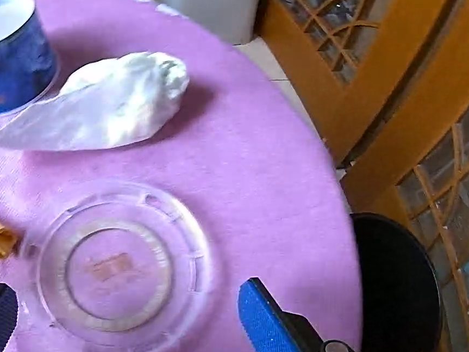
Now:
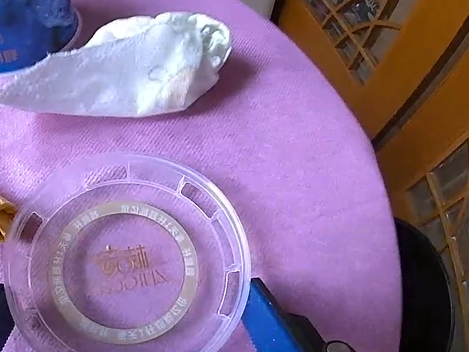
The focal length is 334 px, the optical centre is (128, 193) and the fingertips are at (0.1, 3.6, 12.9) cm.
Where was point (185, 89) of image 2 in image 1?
[148, 121]
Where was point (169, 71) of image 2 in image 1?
[133, 107]
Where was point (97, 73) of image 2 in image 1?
[72, 114]
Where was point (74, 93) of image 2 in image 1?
[54, 133]
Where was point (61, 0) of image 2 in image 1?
[40, 47]
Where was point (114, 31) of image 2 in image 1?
[85, 75]
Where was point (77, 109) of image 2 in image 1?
[58, 145]
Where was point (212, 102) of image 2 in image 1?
[175, 128]
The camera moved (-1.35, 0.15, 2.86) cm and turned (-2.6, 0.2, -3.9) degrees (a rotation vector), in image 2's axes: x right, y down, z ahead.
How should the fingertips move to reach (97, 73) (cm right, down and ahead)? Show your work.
In image 1: (72, 114)
Lens distortion: small
Without the rotation = (72, 114) rotated by (2.6, -0.2, 3.9) degrees = (76, 94)
Parallax in x = 76 - 97 = -21 px
Pixels from centre = 76 - 128 = -52 px
Depth = (focal length * move right - pixels from centre * move ahead) / parallax = (334 * (-1.35) - (-52) * 2.86) / (-21) = (-450.9 - (-148.72)) / (-21) = -302.18 / (-21) = 14.4 cm
Right of the camera ≈ -1.4 cm
Down from the camera ≈ -5.5 cm
Offset = (right, down, depth) - fingertips = (-1.4, -5.5, 14.4) - (0.1, 3.6, 12.9) = (-1.5, -9.1, 1.5) cm
Between the fingers? no
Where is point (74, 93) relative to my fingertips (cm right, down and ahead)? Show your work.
In image 1: (54, 133)
Lens distortion: too large to triangulate
Depth ≈ 13.5 cm
Right of the camera ≈ -2.3 cm
Down from the camera ≈ -4.2 cm
Offset = (right, down, depth) - fingertips = (-2.3, -4.2, 13.5) - (0.1, 3.6, 12.9) = (-2.4, -7.8, 0.6) cm
Between the fingers? no
